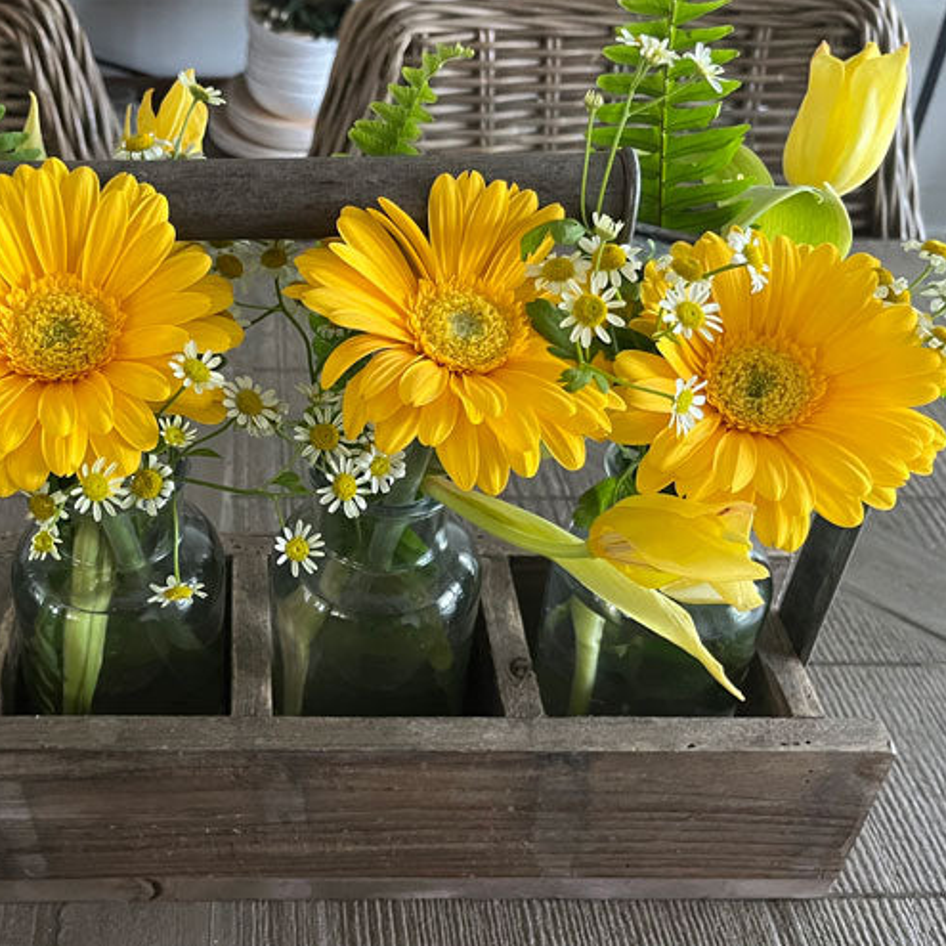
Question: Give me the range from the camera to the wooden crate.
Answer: The wooden crate sits about 58.8 centimetres away.

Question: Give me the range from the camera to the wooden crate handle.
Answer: The wooden crate handle sits about 54.1 centimetres away.

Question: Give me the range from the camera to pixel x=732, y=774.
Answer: Pixel x=732, y=774 sits about 58.4 centimetres away.

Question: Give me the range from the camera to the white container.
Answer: The white container sits about 167.7 centimetres away.

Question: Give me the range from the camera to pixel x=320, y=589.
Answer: Pixel x=320, y=589 sits about 59.8 centimetres away.

